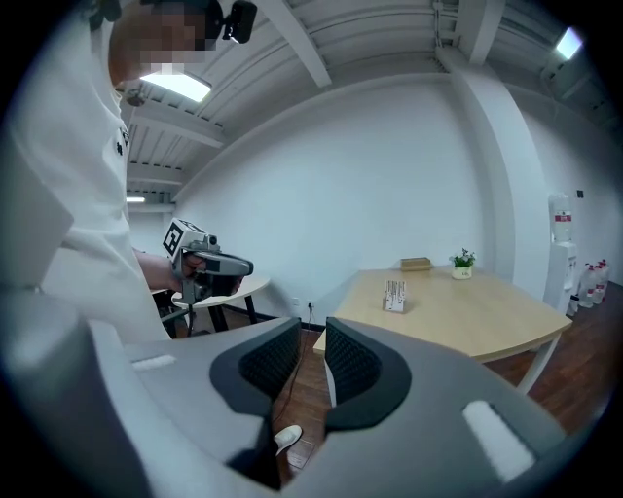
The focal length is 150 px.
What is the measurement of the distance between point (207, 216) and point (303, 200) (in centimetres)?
178.5

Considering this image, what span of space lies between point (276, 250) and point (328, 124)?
1398 millimetres

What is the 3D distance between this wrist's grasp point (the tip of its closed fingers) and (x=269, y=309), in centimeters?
192.3

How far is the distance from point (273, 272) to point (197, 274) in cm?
145.0

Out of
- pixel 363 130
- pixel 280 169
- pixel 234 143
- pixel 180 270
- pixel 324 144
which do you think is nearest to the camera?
pixel 180 270

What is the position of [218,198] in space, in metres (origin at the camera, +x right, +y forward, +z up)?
(-1.401, 1.936, 0.739)

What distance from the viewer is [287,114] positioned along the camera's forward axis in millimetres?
1319

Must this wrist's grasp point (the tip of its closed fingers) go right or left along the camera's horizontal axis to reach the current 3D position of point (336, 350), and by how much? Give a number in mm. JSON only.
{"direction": "right", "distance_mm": 24}

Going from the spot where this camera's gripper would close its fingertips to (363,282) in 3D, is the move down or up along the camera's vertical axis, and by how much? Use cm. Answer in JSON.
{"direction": "down", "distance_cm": 17.7}

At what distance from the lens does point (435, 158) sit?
85.9cm

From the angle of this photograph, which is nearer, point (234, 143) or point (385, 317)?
point (385, 317)

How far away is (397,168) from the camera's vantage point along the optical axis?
3.318 ft

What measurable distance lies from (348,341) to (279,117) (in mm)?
2082

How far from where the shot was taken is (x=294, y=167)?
1.38 metres

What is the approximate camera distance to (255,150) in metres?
1.55

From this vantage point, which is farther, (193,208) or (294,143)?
(193,208)

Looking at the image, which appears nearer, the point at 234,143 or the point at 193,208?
the point at 234,143

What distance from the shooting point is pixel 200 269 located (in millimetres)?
234

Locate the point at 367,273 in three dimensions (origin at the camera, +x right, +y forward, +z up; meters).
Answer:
(0.441, 1.114, -0.205)

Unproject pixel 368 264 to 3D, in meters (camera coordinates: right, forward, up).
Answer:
(0.489, 1.218, -0.139)

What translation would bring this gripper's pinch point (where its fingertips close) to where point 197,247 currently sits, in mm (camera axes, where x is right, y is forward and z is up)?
(-206, 126, 54)

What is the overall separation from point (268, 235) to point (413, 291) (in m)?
1.44

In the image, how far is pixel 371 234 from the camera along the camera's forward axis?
117.8 centimetres

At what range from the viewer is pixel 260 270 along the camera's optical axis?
1.74 m

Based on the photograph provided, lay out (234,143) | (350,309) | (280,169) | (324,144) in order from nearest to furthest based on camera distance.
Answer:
(350,309) < (324,144) < (280,169) < (234,143)

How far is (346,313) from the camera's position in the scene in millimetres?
585

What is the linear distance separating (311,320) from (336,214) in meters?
1.16
